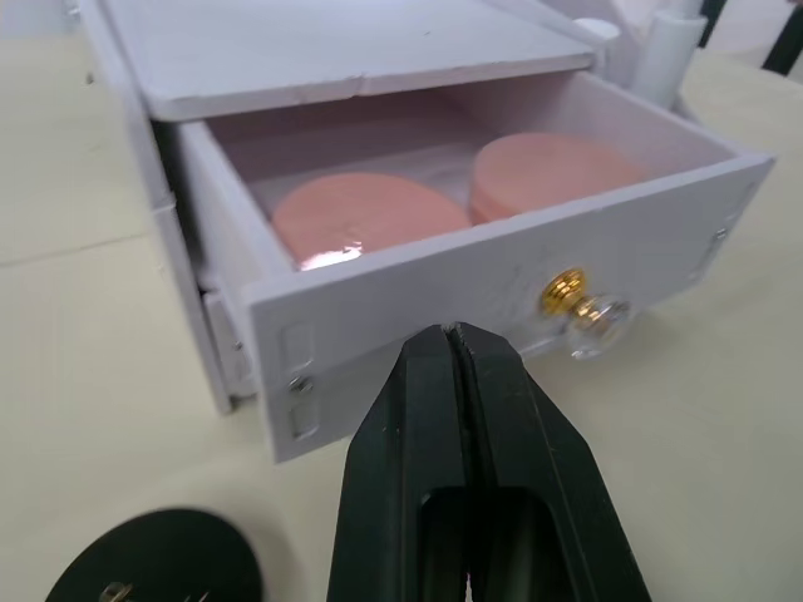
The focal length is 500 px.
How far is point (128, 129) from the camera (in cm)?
12.0
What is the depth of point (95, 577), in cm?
12.1
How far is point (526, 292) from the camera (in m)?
0.111
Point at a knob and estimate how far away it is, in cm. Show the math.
Pixel: (570, 295)
Opposite edges: (563, 273), (611, 346)
Size in pixels = √((611 - 563)² + (346 - 273)²) = 87 px
Actual size ≈ 2.1 cm
Distance = focal length · actual size / size in pixels = 500 · 2.1 / 87 = 12.1 cm
